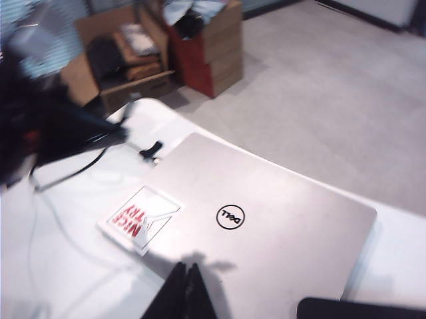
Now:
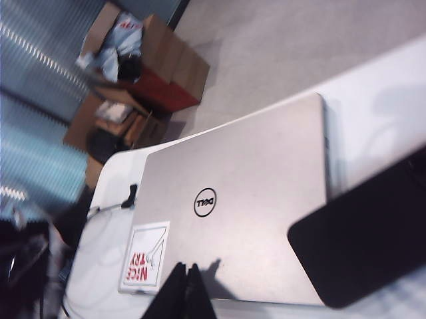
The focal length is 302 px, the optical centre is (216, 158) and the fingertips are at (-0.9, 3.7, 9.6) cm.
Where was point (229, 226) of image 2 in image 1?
[245, 254]
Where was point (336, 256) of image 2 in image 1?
out of view
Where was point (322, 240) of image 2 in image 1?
out of view
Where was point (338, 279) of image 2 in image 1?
out of view
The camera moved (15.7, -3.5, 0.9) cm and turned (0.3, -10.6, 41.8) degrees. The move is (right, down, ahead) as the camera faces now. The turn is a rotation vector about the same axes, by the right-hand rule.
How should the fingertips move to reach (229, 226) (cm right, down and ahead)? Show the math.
In image 1: (245, 254)
Lens distortion: small
With the camera's turn undone = (245, 254) rotated by (-0.3, 10.6, -41.8) degrees = (360, 194)
Disparity in x = 360 - 229 = 131 px
Pixels from centre = 360 - 216 = 144 px
Depth = (focal length × move right - pixels from centre × move ahead) / disparity = (302 × 15.7 - 144 × 0.9) / 131 = (4741.4 - 129.6) / 131 = 4611.8 / 131 = 35.2 cm
Right of the camera = (x - centre x) × depth / focal length = (229 - 216) × 35.2 / 302 = 1.5 cm
Down from the camera = (y - centre y) × depth / focal length = (226 - 158) × 35.2 / 302 = 7.9 cm
Offset = (right, down, depth) - fingertips = (1.5, 7.9, 35.2) - (-0.9, 3.7, 9.6) = (2.4, 4.2, 25.6) cm
Between the fingers? no
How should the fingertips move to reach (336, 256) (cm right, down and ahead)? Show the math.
In image 1: out of view, so can't triangulate
Estimated depth ≈ 25.7 cm
Right of the camera = (x - centre x) × depth / focal length = (336 - 216) × 25.7 / 302 = 10.2 cm
Down from the camera = (y - centre y) × depth / focal length = (256 - 158) × 25.7 / 302 = 8.3 cm
Offset = (right, down, depth) - fingertips = (10.2, 8.3, 25.7) - (-0.9, 3.7, 9.6) = (11.1, 4.6, 16.1) cm
Between the fingers? no
